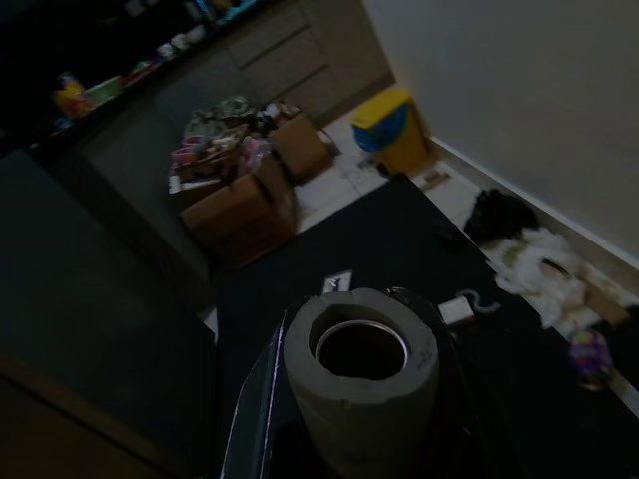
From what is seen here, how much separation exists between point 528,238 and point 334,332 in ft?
3.439

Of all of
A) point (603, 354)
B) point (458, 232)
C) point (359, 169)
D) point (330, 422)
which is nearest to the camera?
point (330, 422)

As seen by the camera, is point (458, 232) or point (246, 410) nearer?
point (246, 410)

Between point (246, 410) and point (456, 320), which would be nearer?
point (246, 410)

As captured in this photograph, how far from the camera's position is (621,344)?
765 mm

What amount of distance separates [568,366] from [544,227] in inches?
14.76

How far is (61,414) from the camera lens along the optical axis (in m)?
0.821

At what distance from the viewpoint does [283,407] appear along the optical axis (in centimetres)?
6.4

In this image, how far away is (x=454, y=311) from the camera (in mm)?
988

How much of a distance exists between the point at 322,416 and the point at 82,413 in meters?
0.972

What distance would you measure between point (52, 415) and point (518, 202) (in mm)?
1184

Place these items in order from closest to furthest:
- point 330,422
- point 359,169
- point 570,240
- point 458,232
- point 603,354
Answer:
point 330,422, point 603,354, point 570,240, point 458,232, point 359,169

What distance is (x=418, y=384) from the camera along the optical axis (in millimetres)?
63

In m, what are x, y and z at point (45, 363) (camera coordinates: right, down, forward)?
(-0.551, 0.257, 0.804)

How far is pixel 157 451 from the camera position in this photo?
35.96 inches

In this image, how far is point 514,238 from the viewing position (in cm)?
106.9

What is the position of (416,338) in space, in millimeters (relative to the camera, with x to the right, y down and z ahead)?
(16, 18, 69)

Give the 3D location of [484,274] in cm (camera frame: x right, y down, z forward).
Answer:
(41.9, 10.4, 104.8)

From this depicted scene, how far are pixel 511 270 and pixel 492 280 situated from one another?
2.00 inches

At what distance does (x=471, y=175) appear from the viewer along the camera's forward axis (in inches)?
53.07

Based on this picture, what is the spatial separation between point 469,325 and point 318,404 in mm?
979

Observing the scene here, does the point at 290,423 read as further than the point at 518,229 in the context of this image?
No

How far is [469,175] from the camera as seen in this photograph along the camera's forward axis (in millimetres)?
1358
